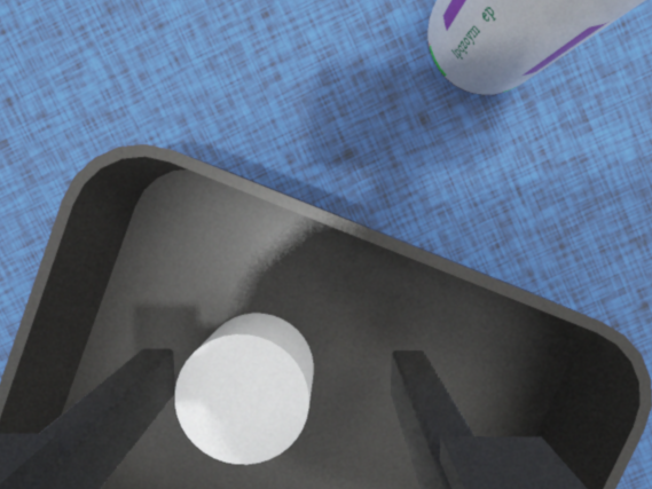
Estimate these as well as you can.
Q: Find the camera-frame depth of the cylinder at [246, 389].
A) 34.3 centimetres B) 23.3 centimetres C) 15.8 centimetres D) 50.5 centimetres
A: C) 15.8 centimetres
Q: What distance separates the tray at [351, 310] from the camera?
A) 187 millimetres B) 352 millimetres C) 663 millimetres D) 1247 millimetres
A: A) 187 millimetres
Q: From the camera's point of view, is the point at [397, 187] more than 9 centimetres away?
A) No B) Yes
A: B) Yes
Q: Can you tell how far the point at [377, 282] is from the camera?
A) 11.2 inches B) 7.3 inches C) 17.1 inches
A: B) 7.3 inches
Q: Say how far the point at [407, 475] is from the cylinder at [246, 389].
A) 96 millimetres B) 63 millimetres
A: A) 96 millimetres
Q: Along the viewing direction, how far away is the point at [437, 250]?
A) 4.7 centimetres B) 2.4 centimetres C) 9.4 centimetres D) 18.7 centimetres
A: D) 18.7 centimetres
